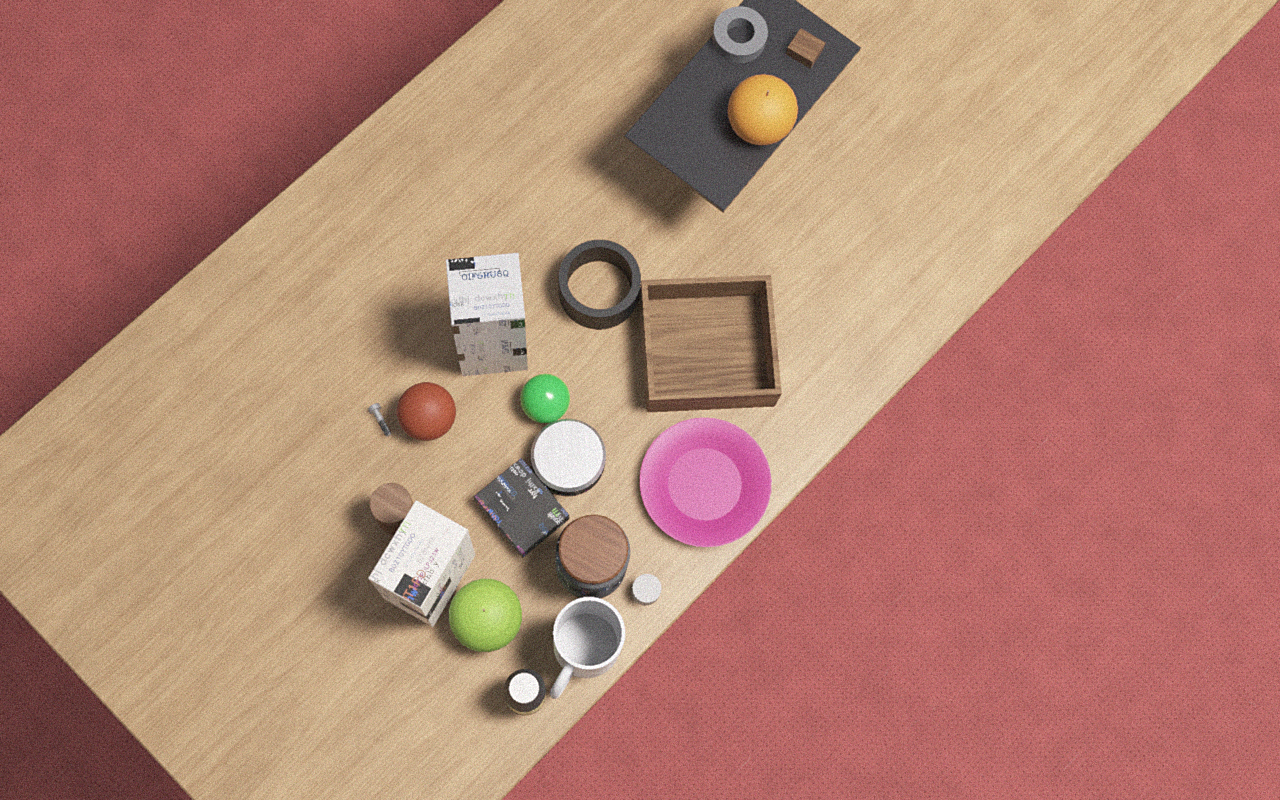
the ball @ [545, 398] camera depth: 1.7 metres
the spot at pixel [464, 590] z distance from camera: 1.6 metres
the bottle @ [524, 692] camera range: 1.6 metres
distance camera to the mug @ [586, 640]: 1.7 metres
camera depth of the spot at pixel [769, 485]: 1.7 metres
